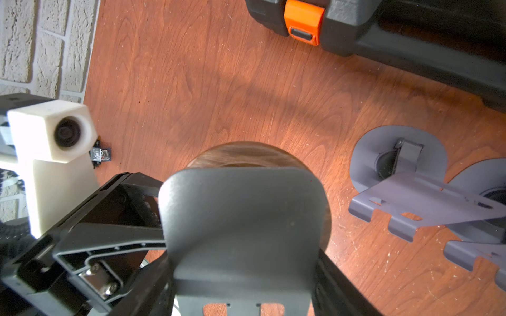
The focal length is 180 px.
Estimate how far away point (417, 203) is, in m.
0.140
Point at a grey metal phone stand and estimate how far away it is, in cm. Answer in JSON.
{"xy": [241, 241], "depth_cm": 7.5}
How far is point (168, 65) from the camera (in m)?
0.303
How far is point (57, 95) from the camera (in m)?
0.422
